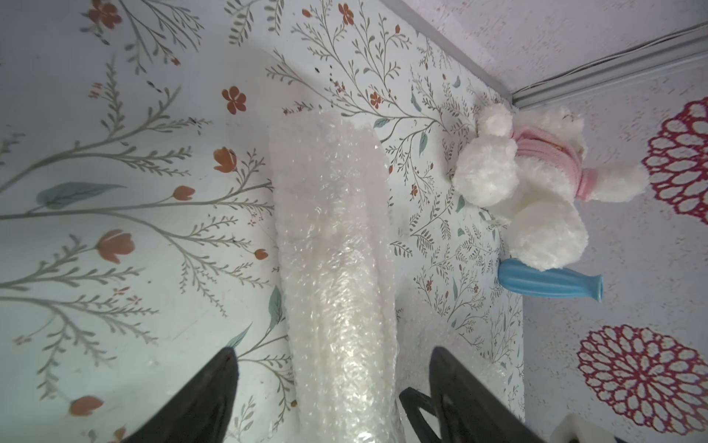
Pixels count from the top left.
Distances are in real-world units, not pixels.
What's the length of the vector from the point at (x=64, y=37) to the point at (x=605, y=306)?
80.6 cm

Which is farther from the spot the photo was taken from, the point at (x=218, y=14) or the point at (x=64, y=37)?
the point at (x=218, y=14)

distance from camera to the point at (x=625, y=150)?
47.4 cm

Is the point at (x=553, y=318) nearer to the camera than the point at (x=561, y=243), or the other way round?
the point at (x=561, y=243)

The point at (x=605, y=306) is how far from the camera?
49.4 cm

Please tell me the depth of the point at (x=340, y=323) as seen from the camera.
14.6 cm

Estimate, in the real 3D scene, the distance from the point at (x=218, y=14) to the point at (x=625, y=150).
70.4 cm

